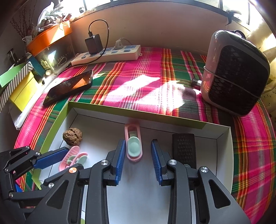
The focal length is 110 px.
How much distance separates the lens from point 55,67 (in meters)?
0.35

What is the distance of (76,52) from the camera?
0.42m

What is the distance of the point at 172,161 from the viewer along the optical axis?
7.9cm

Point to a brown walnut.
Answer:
[72, 136]

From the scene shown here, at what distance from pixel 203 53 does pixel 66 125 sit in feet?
1.55

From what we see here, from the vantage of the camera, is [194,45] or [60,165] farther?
[194,45]

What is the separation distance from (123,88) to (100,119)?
0.251 feet

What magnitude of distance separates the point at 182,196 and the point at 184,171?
0.02 metres

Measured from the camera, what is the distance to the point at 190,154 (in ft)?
0.32

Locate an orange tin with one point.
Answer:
(50, 38)

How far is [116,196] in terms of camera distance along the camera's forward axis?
96 mm

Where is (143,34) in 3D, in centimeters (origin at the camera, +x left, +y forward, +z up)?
(-2.2, 31.9, 30.9)

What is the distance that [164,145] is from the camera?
12.6 cm

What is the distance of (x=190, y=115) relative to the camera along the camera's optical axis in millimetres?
150

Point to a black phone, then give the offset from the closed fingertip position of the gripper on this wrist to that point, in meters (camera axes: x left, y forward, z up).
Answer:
(69,87), offset (0.169, 0.089, 0.106)

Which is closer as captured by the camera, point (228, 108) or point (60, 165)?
point (60, 165)

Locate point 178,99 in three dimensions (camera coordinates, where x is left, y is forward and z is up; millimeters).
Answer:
(-70, 170, 27)

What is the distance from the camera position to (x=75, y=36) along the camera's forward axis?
350 millimetres

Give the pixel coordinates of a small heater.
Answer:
(236, 72)

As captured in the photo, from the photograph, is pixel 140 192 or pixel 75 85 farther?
pixel 75 85

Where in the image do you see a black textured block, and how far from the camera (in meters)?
(183, 148), 0.101 meters

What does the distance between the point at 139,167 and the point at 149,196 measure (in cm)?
3.9
